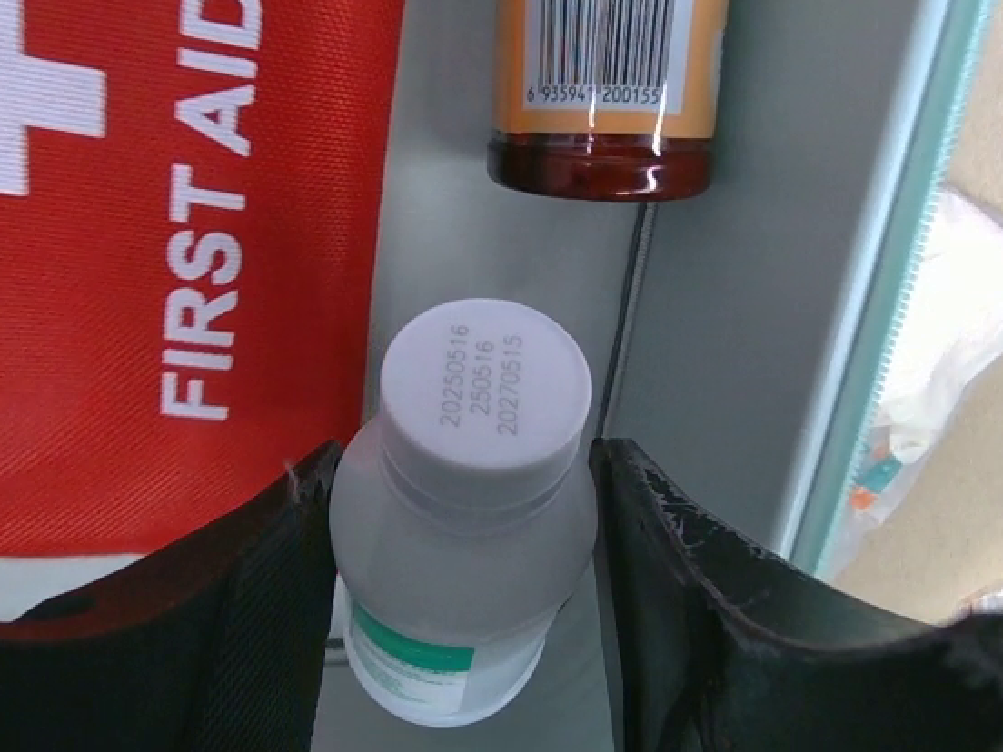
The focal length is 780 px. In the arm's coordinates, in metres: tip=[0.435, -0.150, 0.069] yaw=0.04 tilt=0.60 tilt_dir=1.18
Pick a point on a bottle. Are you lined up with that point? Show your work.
Bottle: pixel (464, 496)
Where the gripper would land if lowered straight down: (485, 459)
Gap right in the picture ≈ -0.012 m
Gap up in the picture ≈ 0.016 m (as if seen from straight overhead; perspective puts the point's pixel below the landing spot)
Picture right, in the arm's axes = (cos(yaw), sin(yaw)) = (cos(0.04), sin(0.04)) = (0.999, 0.040)
Picture up, in the arm's axes = (-sin(yaw), cos(yaw)) = (-0.040, 0.999)
Move = gap right · picture right + gap up · picture up = -0.012 · (0.999, 0.040) + 0.016 · (-0.040, 0.999) = (-0.013, 0.016) m
Goal = tip + move = (0.435, -0.150) + (-0.013, 0.016) = (0.422, -0.134) m
Length of the move = √((-0.013)² + 0.016²) = 0.021 m
Lined up (within 0.02 m)? 0.021 ≥ 0.02, so no
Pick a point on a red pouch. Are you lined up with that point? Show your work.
Red pouch: pixel (68, 66)
Where the gripper would land if lowered straight down: (485, 459)
Gap right in the picture ≈ -0.066 m
Gap up in the picture ≈ 0.071 m
Picture right, in the arm's axes = (cos(yaw), sin(yaw)) = (cos(0.04), sin(0.04)) = (0.999, 0.040)
Picture up, in the arm's axes = (-sin(yaw), cos(yaw)) = (-0.040, 0.999)
Move = gap right · picture right + gap up · picture up = -0.066 · (0.999, 0.040) + 0.071 · (-0.040, 0.999) = (-0.069, 0.068) m
Goal = tip + move = (0.435, -0.150) + (-0.069, 0.068) = (0.366, -0.082) m
Length of the move = √((-0.069)² + 0.068²) = 0.097 m
Lined up (within 0.02 m)? 0.097 ≥ 0.02, so no
